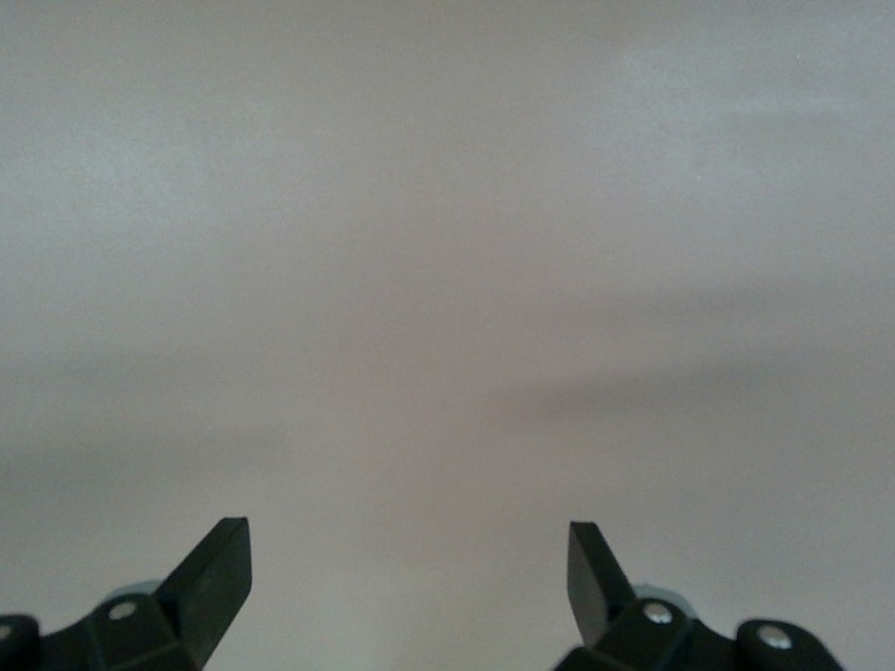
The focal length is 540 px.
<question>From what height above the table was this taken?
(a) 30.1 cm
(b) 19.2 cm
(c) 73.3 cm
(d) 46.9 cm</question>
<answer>d</answer>
